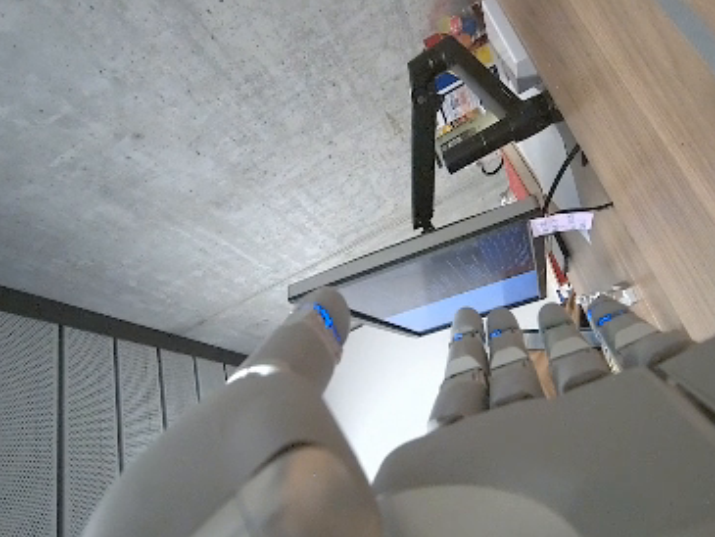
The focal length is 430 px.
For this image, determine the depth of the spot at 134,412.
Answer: 173 cm.
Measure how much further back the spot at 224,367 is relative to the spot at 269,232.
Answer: 64 cm.
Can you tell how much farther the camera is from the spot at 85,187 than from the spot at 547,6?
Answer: 82 cm.
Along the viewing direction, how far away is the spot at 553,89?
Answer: 54 cm.
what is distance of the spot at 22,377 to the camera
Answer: 146 cm.
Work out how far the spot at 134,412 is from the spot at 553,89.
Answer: 176 cm.
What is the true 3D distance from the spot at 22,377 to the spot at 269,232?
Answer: 84 cm.
